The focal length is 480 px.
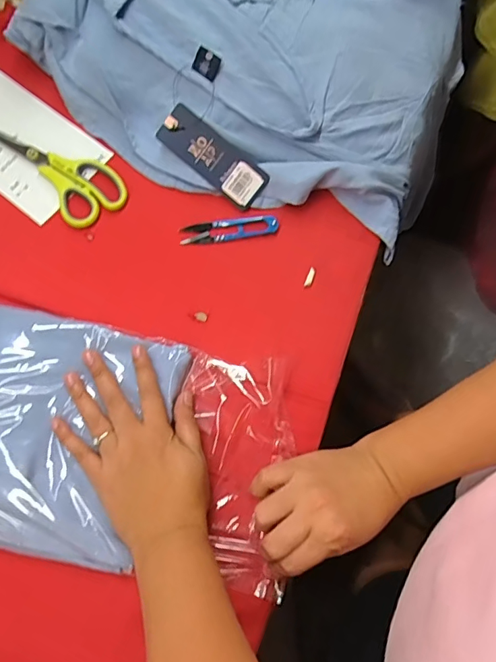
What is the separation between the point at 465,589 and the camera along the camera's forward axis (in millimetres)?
306

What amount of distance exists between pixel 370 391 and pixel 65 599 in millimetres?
1092

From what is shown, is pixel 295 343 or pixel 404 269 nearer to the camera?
pixel 295 343

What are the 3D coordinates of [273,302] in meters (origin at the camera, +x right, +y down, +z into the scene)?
(0.027, -0.030, 0.511)

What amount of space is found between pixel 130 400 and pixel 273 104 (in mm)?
336

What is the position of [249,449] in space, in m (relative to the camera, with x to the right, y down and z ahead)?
(0.001, 0.116, 0.475)

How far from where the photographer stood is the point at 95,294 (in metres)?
0.50

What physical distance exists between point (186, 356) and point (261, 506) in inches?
6.16

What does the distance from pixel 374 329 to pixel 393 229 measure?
749mm

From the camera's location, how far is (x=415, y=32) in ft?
1.86

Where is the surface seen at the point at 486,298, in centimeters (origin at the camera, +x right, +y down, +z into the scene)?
(61.8, -8.5, 125.6)

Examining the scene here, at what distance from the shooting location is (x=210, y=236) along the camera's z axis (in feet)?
1.70

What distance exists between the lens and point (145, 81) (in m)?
0.51

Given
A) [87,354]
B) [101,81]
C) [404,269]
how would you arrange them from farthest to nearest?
[404,269] → [101,81] → [87,354]

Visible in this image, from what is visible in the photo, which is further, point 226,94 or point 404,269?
point 404,269

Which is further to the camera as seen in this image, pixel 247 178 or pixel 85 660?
pixel 247 178

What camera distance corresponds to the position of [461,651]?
266 millimetres

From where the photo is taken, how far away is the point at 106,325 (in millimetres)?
485

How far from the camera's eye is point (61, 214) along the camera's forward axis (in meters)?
0.51

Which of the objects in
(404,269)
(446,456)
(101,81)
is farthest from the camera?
(404,269)

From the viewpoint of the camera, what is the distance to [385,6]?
1.851ft

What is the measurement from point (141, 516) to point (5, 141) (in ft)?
1.36

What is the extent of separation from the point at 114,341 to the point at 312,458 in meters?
0.22
